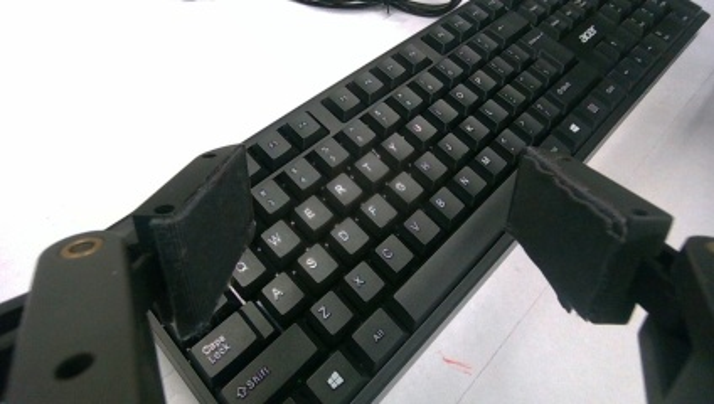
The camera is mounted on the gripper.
### Estimate the distance from the camera to point 628,162. Tell me briefly.
Approximately 22.6 cm.

### Does point 223,302 fall at a range of less than 9 cm from the camera?
no

### Calculate the distance from point 556,145 to point 223,302. Tell me briefly.
About 18.8 cm apart.

### Say the depth of point 480,238. Answer in a sentence.
Its depth is about 17.2 cm.

### For this image, determine the depth of point 372,118. Answer in a sentence.
Point 372,118 sits about 19.5 cm away.

